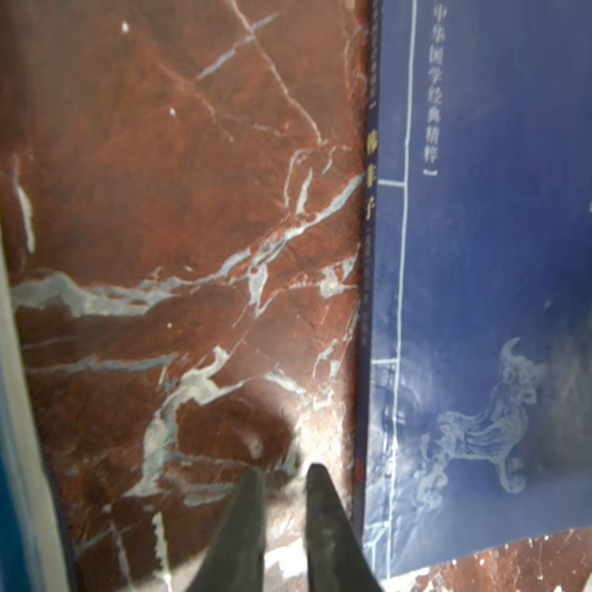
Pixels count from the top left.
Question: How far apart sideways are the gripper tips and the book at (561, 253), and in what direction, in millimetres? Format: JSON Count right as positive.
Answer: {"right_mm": 88}

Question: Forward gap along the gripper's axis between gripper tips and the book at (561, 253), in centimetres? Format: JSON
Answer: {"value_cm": 3.6}

